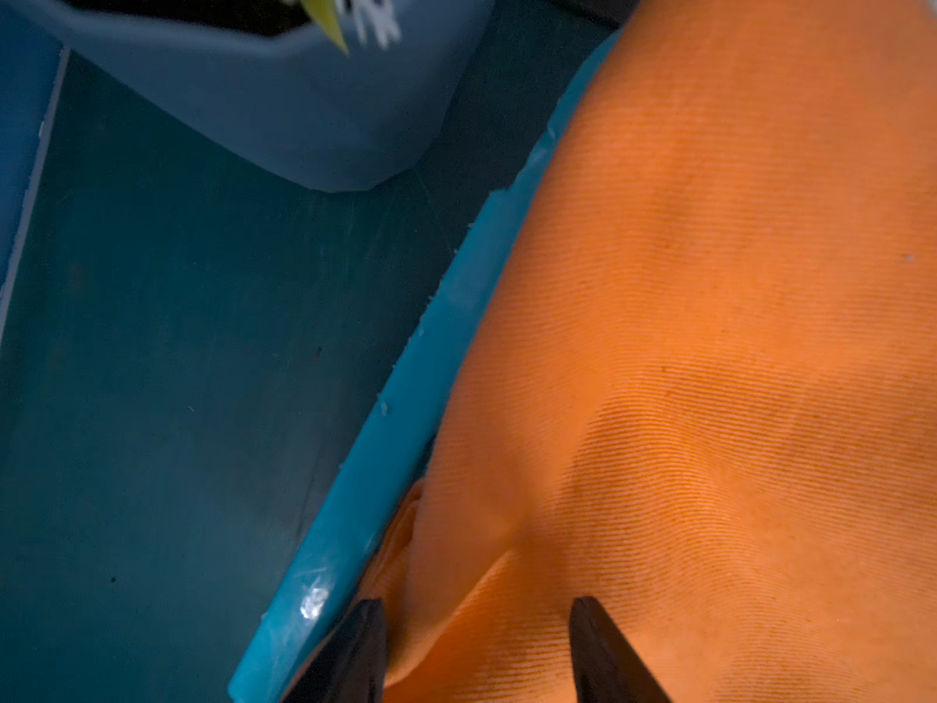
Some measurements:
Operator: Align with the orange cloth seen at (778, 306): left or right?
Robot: right
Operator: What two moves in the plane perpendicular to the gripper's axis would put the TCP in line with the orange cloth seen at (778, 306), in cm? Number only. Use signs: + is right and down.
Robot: [7.1, -5.8]
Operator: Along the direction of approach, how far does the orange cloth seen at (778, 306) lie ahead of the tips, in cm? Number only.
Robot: 2.7
